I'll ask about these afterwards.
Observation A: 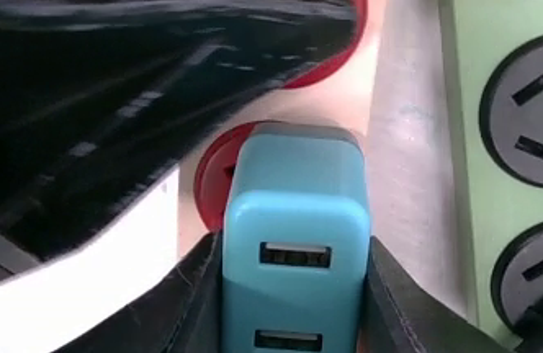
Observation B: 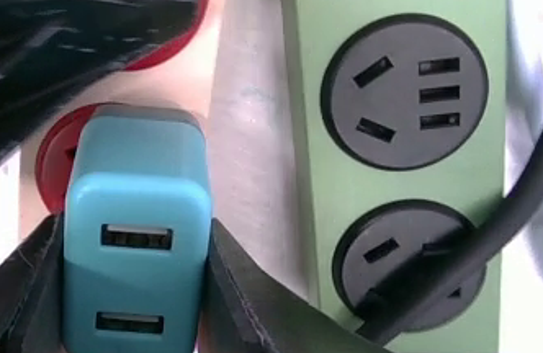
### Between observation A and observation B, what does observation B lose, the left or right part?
Left.

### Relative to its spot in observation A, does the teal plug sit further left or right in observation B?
Left.

